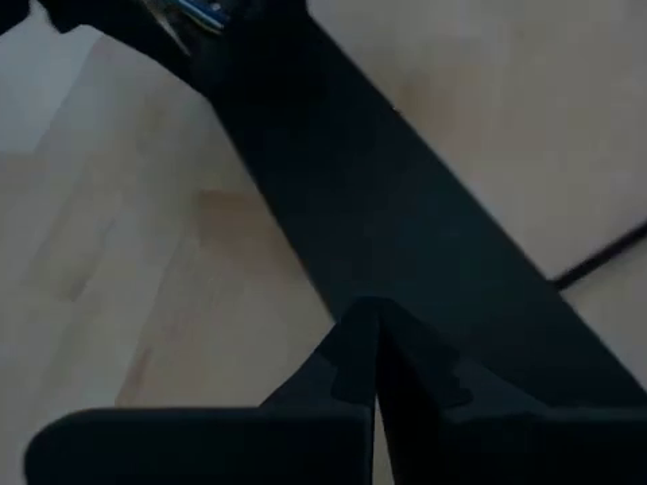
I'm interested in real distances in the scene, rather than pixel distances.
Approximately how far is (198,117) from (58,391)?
0.154 m

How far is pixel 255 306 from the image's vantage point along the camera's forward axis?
186 millimetres

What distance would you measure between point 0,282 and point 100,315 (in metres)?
0.077

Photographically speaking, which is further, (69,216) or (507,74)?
(69,216)

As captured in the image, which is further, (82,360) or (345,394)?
(82,360)

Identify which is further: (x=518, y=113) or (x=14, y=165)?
(x=14, y=165)

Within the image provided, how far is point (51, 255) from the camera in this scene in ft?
0.776

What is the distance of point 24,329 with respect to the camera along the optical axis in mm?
220

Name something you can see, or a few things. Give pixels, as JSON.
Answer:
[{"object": "black strip", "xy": [344, 202]}]

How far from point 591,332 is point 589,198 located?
0.052 meters

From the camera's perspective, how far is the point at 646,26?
0.592 feet

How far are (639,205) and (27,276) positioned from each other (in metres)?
0.287

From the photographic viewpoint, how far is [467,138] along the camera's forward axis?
19.1cm

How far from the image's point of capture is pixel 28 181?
0.876ft

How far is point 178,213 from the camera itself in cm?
22.3

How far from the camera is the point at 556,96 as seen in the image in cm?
18.8

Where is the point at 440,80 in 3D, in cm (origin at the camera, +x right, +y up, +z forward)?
(5.7, 7.9, 21.1)

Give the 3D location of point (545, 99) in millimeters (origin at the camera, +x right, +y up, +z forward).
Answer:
(98, 63, 189)
